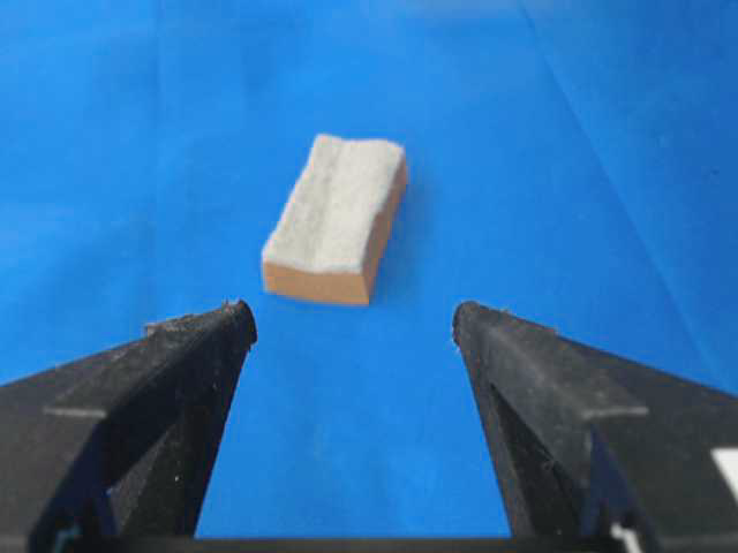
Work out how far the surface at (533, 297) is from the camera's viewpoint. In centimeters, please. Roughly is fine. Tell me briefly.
It's about 40 cm away.
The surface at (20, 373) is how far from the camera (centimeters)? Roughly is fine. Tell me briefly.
40 cm or so.
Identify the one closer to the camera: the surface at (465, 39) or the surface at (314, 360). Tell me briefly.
It looks like the surface at (314, 360) is nearer.
